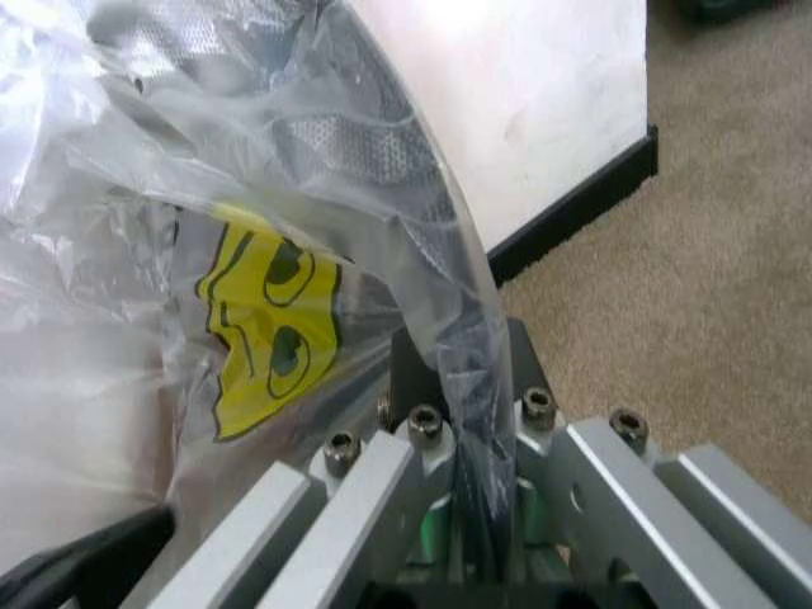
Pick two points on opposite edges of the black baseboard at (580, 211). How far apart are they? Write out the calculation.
Actual size ≈ 4.7 cm
Edge pixels: (567, 194), (589, 222)
Size in the image = √((589 − 567)² + (222 − 194)²) = 36 px
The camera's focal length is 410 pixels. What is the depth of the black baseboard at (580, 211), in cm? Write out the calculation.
Depth = focal length × actual size ÷ size in the image = 410 × 4.7 ÷ 36 = 53.5 cm
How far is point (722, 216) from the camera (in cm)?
47.9
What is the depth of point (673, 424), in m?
0.40
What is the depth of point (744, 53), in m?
0.60
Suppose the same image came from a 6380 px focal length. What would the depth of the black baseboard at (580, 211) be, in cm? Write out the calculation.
Depth = focal length × actual size ÷ size in the image = 6380 × 4.7 ÷ 36 = 832.9 cm
